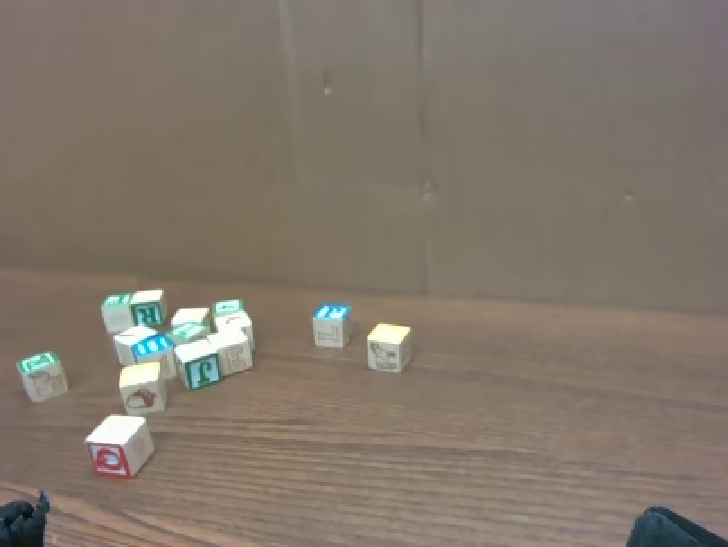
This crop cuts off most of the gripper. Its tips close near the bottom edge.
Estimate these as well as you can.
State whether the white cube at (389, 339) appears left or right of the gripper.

right

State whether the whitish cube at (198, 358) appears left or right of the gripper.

left

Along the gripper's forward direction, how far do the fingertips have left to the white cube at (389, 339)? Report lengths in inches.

14.6 in from the fingertips.

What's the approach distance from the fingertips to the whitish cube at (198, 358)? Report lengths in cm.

Roughly 36.4 cm.

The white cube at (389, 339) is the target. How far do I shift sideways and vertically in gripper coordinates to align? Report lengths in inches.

The sideways and vertical offset from the gripper's axis to the white cube at (389, 339) is 1.2 in to the right and 5.8 in down.

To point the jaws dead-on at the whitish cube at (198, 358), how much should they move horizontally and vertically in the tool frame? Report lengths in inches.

Move the gripper 5.2 in to the left and 6.4 in down.

